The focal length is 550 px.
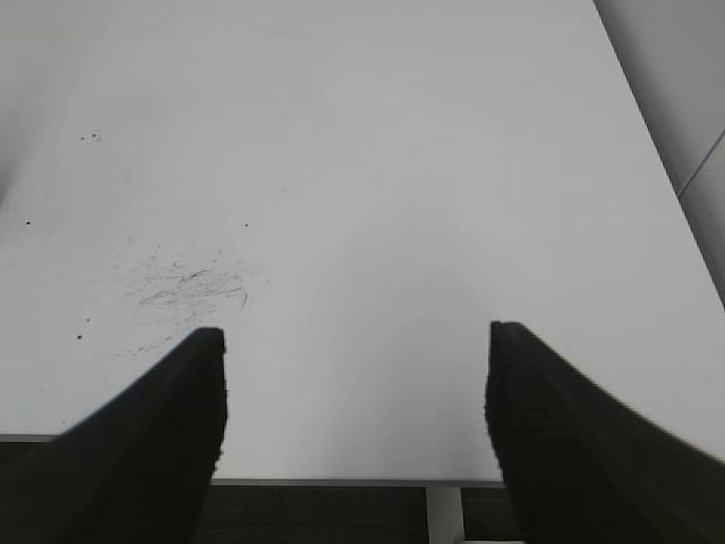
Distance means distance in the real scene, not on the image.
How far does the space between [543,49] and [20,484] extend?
61.3 cm

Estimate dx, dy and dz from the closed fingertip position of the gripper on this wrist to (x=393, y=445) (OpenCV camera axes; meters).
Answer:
(0.019, 0.094, 0.220)

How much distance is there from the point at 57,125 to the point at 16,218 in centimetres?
10.7

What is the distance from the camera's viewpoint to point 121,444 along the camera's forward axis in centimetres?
7.5

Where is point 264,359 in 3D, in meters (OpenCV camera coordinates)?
(-0.067, 0.073, 0.373)

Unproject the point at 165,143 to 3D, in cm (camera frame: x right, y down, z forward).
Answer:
(-17.5, -9.4, 49.1)

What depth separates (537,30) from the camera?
0.603 metres

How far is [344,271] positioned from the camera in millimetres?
416

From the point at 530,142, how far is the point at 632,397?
238mm

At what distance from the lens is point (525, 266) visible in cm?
42.1

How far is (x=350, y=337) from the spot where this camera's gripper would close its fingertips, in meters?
0.265

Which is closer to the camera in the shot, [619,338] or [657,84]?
[619,338]

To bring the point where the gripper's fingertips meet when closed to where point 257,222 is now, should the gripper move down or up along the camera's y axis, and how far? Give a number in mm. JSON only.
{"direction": "up", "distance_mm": 48}

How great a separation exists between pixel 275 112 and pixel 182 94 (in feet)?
0.304

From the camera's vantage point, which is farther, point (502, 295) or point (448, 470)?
point (502, 295)

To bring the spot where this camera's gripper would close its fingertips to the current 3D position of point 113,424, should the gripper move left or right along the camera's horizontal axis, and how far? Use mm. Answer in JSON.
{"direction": "left", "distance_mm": 35}

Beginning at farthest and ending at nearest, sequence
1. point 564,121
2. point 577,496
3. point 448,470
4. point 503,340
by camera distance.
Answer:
point 564,121 → point 448,470 → point 503,340 → point 577,496

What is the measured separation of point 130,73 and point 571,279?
44.8cm

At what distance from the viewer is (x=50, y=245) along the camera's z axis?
42.4 cm

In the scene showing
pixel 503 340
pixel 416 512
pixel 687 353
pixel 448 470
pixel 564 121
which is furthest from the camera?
pixel 416 512

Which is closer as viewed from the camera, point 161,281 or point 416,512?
point 161,281

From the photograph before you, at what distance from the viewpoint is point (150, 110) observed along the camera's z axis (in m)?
0.516

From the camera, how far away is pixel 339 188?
46.4cm

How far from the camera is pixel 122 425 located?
8.0cm

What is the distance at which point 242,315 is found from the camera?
39.2 cm

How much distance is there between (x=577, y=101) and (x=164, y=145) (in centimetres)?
38.5

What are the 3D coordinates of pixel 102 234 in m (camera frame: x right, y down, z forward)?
(-0.202, -0.013, 0.431)
